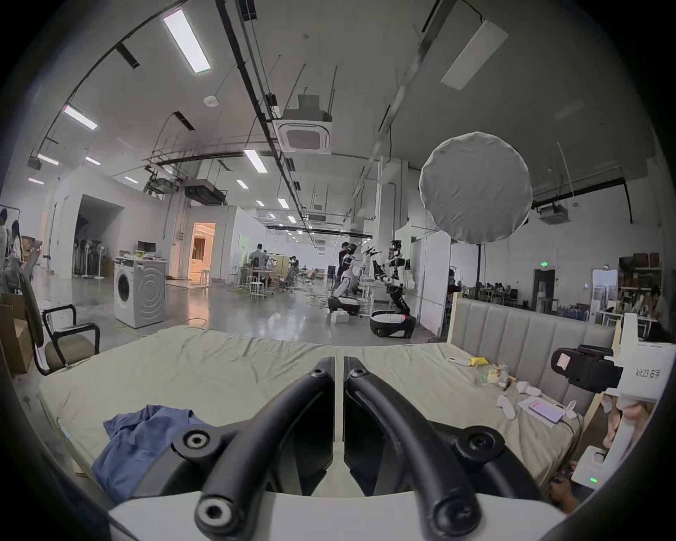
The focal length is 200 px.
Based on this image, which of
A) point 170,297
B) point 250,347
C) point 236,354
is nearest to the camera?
point 236,354

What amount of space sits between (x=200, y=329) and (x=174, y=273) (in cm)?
693.7

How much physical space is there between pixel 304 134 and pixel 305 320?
3390 millimetres

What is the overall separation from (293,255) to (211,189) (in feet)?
12.91

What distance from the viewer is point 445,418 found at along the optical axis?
49.6 centimetres

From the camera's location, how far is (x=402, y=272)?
2878 mm

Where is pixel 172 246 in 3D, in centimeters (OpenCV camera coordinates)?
(-599.8, -91.7, 561.4)

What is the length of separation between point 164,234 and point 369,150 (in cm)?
797.7

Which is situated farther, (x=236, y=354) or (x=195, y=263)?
(x=195, y=263)

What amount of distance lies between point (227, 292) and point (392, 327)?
4.74 meters

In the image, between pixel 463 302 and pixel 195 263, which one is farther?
pixel 195 263

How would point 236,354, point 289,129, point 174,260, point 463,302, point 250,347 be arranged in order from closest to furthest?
point 236,354 < point 250,347 < point 463,302 < point 289,129 < point 174,260

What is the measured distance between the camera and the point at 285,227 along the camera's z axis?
7394 mm

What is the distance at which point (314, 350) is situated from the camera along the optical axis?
1096 mm

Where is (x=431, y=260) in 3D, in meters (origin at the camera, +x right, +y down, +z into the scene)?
(1.690, -0.192, 3.408)

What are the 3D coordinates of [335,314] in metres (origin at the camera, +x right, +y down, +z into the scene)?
(-0.050, 0.797, 3.654)

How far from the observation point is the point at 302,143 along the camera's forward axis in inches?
128.17

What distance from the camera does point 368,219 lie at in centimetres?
781.4

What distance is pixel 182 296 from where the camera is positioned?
3862 mm

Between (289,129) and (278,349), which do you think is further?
(289,129)

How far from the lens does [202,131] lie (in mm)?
4613

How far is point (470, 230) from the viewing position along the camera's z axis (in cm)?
127.6

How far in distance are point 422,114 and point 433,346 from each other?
5.40 meters
